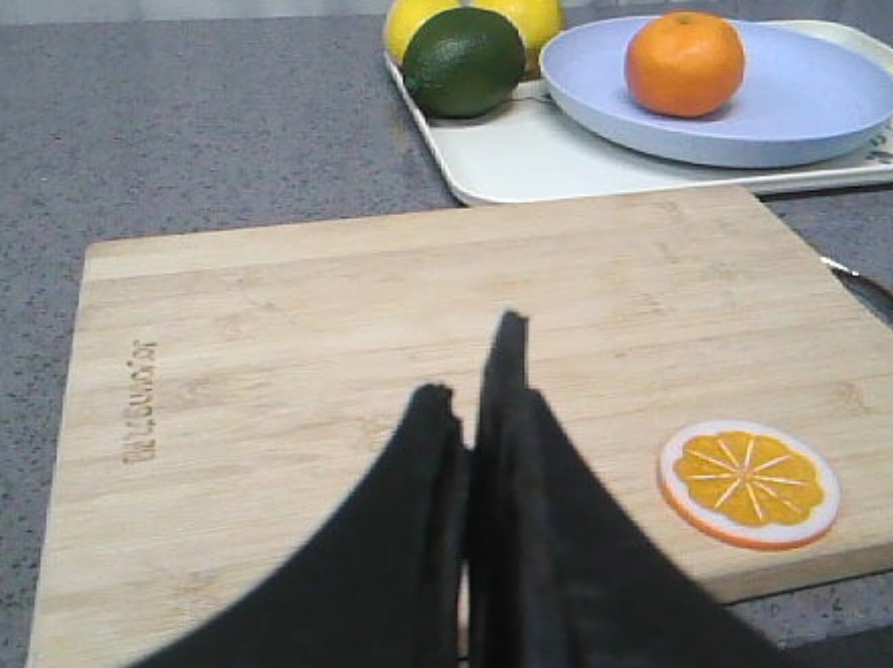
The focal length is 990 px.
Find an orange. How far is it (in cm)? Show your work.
Position in the image: (685, 59)
Endpoints: (624, 64), (744, 64)
Apparent span = 744 - 624 = 120 px
Real span: about 7.2 cm
Distance from the camera = focal length * real span / apparent span = 990 * 7.2 / 120 = 59.4 cm
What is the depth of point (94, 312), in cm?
40.5
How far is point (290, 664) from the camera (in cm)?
6.0
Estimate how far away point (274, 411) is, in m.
0.35
